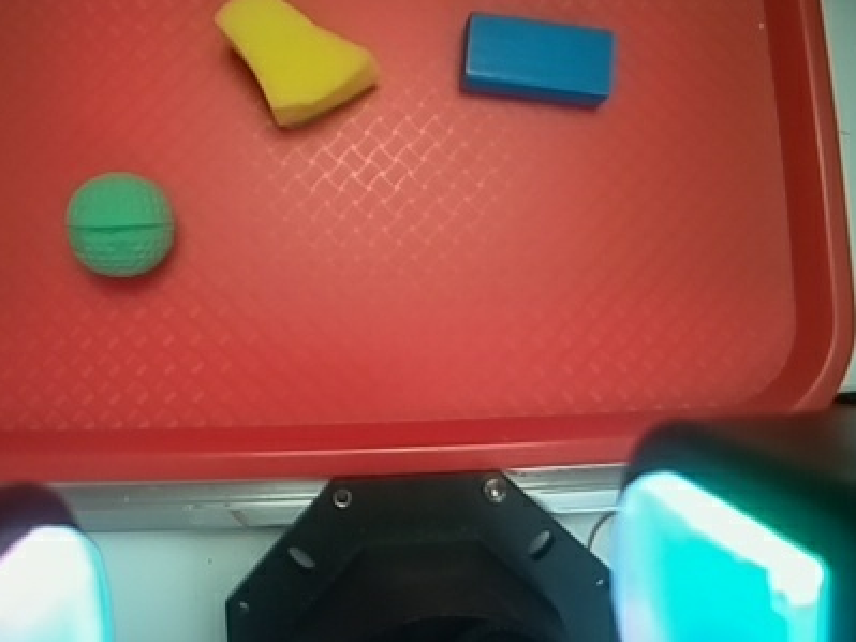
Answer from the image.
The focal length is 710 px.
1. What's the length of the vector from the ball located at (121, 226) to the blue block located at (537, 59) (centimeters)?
17.2 cm
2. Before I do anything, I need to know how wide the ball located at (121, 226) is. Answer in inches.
1.5 in
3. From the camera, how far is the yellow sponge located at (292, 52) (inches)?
10.3 in
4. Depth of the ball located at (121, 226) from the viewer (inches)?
9.8 in
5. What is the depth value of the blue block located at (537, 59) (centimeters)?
28.0 cm
